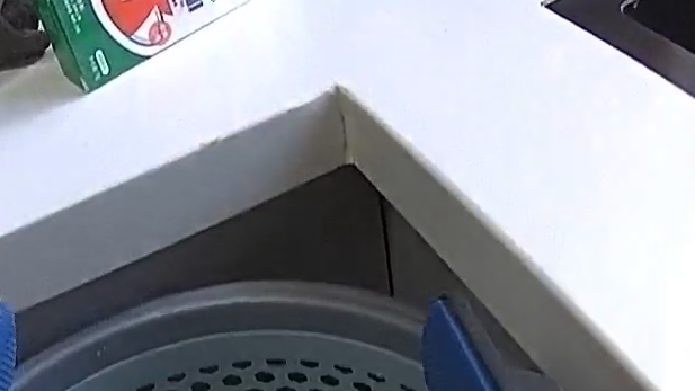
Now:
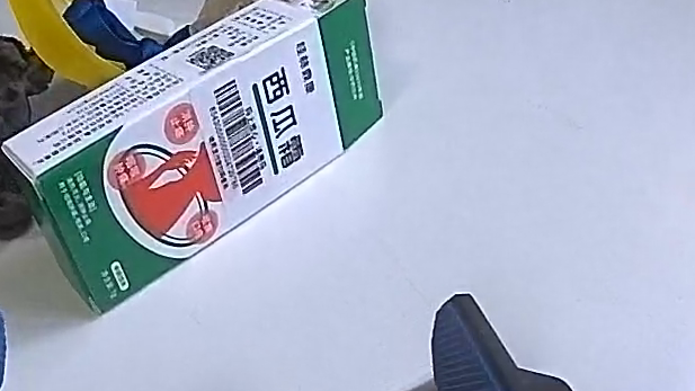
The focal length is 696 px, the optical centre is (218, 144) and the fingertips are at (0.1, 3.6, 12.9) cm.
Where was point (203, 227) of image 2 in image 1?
[160, 32]
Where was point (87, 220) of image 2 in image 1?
[79, 16]
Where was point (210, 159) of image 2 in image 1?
out of view
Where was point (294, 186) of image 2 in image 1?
[228, 12]
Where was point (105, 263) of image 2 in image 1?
[91, 50]
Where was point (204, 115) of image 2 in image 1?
out of view
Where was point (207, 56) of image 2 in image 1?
out of view
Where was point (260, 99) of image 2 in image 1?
out of view
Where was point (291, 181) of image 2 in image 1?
[225, 8]
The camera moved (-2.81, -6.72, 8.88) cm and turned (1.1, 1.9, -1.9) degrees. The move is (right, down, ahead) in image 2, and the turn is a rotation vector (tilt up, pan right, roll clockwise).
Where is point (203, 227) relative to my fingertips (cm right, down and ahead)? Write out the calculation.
In image 1: (160, 32)
Lens distortion: small
Corrected for the turn = (160, 32) rotated by (-1.1, -1.9, 1.9) degrees = (140, 43)
Disparity in y = 43 - 227 = -184 px
Pixels from centre = 43 - 144 = -101 px
Depth = (focal length * move down - pixels from centre * move ahead) / disparity = (696 * (-6.72) - (-101) * 8.88) / (-184) = (-4677.12 - (-896.88)) / (-184) = -3780.24 / (-184) = 20.5 cm
Right of the camera = (x - centre x) * depth / focal length = (203 - 218) * 20.5 / 696 = -0.4 cm
Down from the camera = (y - centre y) * depth / focal length = (227 - 144) * 20.5 / 696 = 2.4 cm
From the fingertips = (right, down, depth) - fingertips = (-0.4, 2.4, 20.5) - (0.1, 3.6, 12.9) = (-0.5, -1.2, 7.6) cm
Between the fingers? no
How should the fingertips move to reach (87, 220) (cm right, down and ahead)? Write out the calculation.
In image 1: (79, 16)
Lens distortion: small
Corrected for the turn = (79, 16) rotated by (-1.1, -1.9, 1.9) degrees = (59, 24)
Disparity in y = 24 - 220 = -196 px
Pixels from centre = 24 - 144 = -120 px
Depth = (focal length * move down - pixels from centre * move ahead) / disparity = (696 * (-6.72) - (-120) * 8.88) / (-196) = (-4677.12 - (-1065.6)) / (-196) = -3611.52 / (-196) = 18.4 cm
Right of the camera = (x - centre x) * depth / focal length = (87 - 218) * 18.4 / 696 = -3.5 cm
Down from the camera = (y - centre y) * depth / focal length = (220 - 144) * 18.4 / 696 = 2.0 cm
From the fingertips = (right, down, depth) - fingertips = (-3.5, 2.0, 18.4) - (0.1, 3.6, 12.9) = (-3.6, -1.6, 5.5) cm
Between the fingers? no
